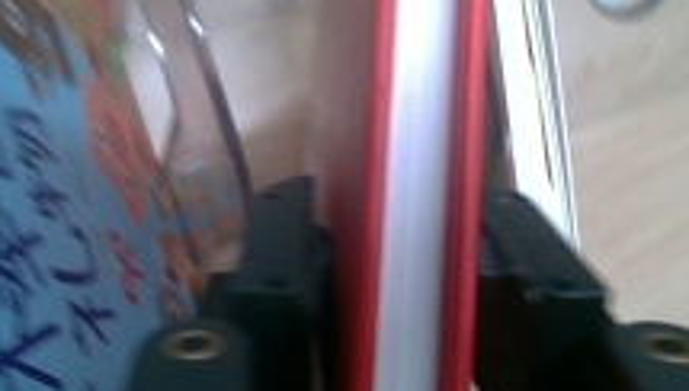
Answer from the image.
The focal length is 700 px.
### So how far away from us is point (213,97) in this picture, in centimeters? A rough figure will do. Just the number.
18

### Please compute the straight-line distance between point (213,97) and point (475,1). Answer in centimeters. A rough figure will do. Just the number.
10

### Of point (123,52) and the red book located at (408,165), is the latter farther from the camera? Reply YES or NO.
NO

### Compare point (398,206) with point (251,30): which one is closer to the camera?
point (398,206)

### Is point (636,225) less than 30 cm from the camera? Reply YES or NO.
NO

### Compute the depth of point (456,209) in camera coordinates. Answer in centimeters. A rough figure will do. Just the number.
8

### From the camera, how far is point (475,1), in centimeters? A rough figure will do. Just the number.
8

### What's the distance between the red book located at (408,165) and point (251,30), in centimeters? A rough figure will do. Just the number.
25

